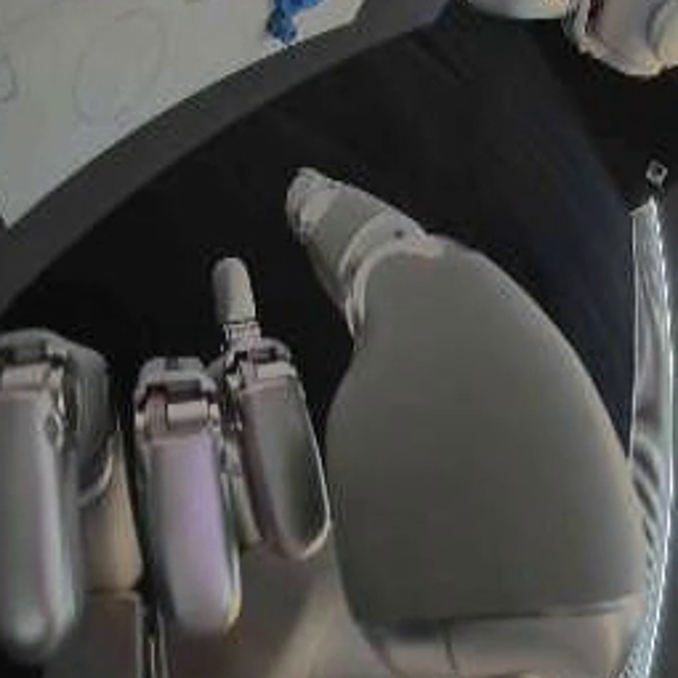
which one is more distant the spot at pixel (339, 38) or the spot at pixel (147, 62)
the spot at pixel (339, 38)
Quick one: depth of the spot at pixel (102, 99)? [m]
0.168 meters
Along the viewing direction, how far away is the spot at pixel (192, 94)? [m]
0.262 meters
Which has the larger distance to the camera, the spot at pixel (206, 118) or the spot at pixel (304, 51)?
the spot at pixel (304, 51)
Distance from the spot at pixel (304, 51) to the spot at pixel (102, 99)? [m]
0.262 meters
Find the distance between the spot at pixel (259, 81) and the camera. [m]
0.333 meters
